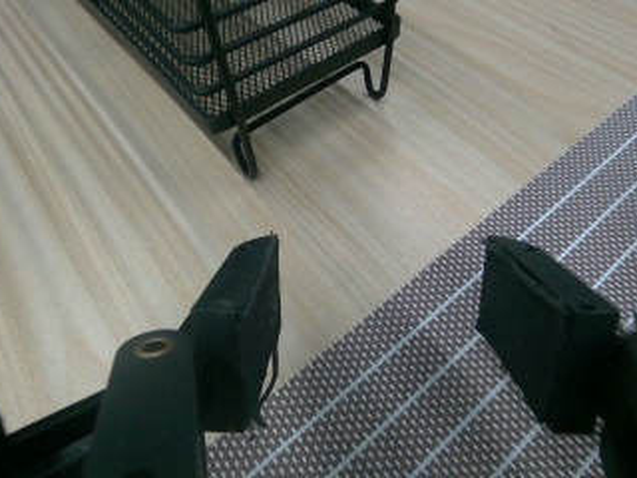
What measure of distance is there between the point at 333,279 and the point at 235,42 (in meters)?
0.07

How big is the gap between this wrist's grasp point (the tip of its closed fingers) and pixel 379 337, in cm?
2.4

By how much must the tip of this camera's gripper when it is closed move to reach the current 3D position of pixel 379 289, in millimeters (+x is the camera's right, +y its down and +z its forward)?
(3, 9, 19)

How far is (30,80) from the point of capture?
0.651 ft

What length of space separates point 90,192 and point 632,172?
194 millimetres

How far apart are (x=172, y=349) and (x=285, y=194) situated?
94 millimetres

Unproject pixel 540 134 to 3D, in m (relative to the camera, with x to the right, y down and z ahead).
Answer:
(0.085, -0.040, 0.160)

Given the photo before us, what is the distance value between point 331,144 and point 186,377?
0.12m

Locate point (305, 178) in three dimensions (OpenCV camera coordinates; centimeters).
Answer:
(-0.4, -2.2, 15.6)

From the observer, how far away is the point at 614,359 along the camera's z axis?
0.212 feet

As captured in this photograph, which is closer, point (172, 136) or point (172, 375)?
point (172, 375)

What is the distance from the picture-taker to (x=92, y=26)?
21.9 centimetres

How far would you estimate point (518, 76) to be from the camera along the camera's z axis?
179mm

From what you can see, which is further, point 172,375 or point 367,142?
point 367,142

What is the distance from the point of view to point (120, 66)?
0.657ft

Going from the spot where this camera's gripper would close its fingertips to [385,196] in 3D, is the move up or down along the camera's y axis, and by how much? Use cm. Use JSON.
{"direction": "up", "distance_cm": 2.1}

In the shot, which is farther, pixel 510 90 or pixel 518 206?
pixel 510 90

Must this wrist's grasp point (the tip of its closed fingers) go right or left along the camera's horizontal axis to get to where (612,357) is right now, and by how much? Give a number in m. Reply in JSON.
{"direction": "right", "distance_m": 0.031}

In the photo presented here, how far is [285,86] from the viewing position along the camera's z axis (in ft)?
0.45

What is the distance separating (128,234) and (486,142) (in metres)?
0.13

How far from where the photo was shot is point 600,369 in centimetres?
6.6

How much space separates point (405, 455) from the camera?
0.345 feet

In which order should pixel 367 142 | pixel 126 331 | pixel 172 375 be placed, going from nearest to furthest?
pixel 172 375 < pixel 126 331 < pixel 367 142

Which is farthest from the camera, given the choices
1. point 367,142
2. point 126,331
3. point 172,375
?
point 367,142

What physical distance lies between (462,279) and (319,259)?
0.147 ft

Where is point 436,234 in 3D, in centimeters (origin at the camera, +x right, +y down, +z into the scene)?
(3.9, -0.2, 13.9)

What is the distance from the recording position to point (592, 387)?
0.07 metres
